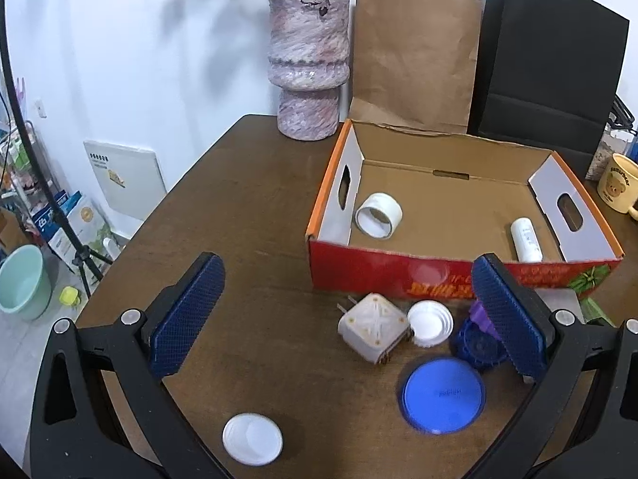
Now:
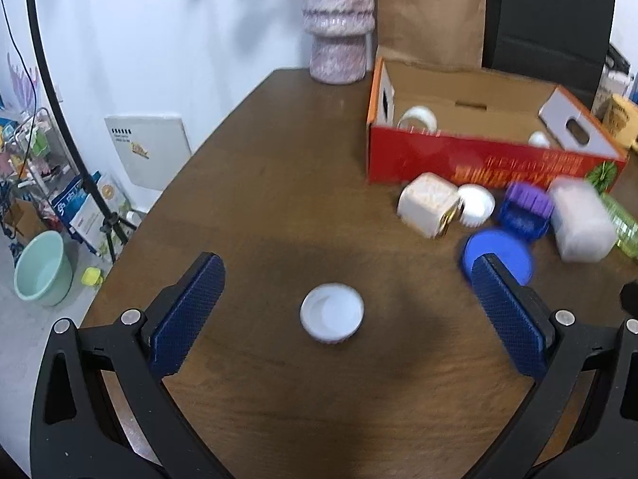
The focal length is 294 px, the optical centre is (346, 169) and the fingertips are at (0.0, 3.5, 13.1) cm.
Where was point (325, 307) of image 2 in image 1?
[246, 434]
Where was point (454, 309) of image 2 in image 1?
[384, 443]
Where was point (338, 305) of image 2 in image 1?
[258, 434]
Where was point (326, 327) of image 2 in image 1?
[246, 451]
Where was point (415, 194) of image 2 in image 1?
[355, 322]
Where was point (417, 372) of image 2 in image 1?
out of view
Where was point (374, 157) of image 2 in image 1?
[316, 269]
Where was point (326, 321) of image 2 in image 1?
[245, 446]
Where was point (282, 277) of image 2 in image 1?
[212, 391]
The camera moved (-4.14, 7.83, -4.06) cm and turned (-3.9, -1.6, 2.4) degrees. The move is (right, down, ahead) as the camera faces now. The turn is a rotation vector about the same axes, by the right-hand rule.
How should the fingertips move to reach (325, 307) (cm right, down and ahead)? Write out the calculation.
In image 1: (246, 434)
Lens distortion: too large to triangulate
Depth ≈ 17.9 cm
Right of the camera ≈ -1.4 cm
Down from the camera ≈ 9.2 cm
Offset = (right, down, depth) − fingertips = (-1.4, 9.2, 17.9) − (0.0, 3.5, 13.1) = (-1.4, 5.7, 4.8) cm
Would the fingertips close on that exact spot? no
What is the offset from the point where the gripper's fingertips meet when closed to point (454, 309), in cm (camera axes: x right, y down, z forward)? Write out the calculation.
In image 1: (384, 443)
Lens distortion: too large to triangulate
Depth ≈ 19.0 cm
Right of the camera ≈ 8.0 cm
Down from the camera ≈ 10.4 cm
Offset = (right, down, depth) − fingertips = (8.0, 10.4, 19.0) − (0.0, 3.5, 13.1) = (8.0, 6.9, 5.9) cm
Would the fingertips close on that exact spot? no
